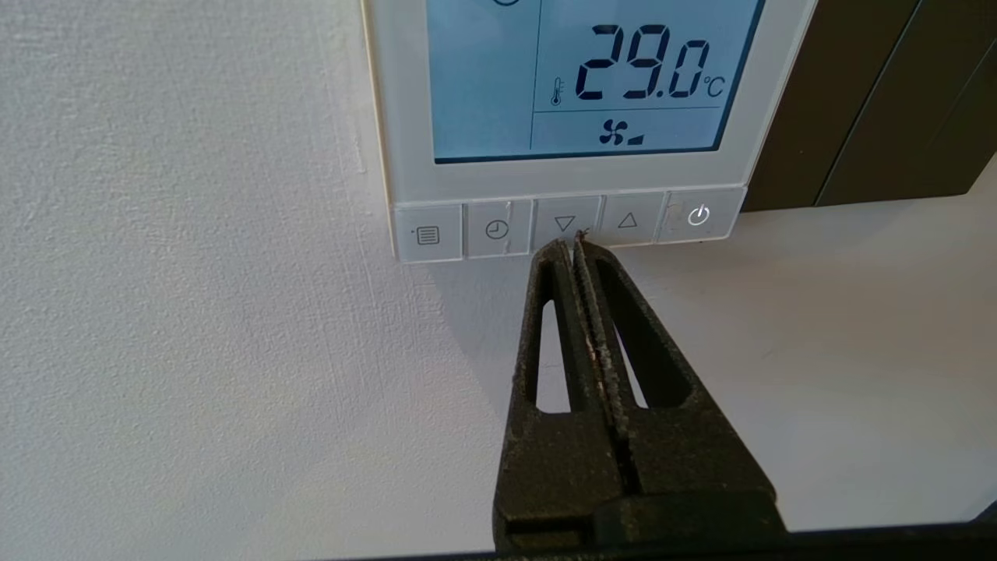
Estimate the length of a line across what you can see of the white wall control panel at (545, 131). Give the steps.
Real size ≈ 8.6 cm
Edge pixels: (378, 131), (768, 131)
Apparent size = 768 - 378 = 390 px
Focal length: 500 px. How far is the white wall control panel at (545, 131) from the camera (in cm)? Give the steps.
Depth = focal length * real size / apparent size = 500 * 8.6 / 390 = 11.0 cm
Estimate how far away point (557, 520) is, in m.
0.066
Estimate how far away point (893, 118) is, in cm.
12.6
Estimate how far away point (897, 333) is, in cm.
20.0
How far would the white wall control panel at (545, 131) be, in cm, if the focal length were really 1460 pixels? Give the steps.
Depth = focal length * real size / apparent size = 1460 * 8.6 / 390 = 32.2 cm
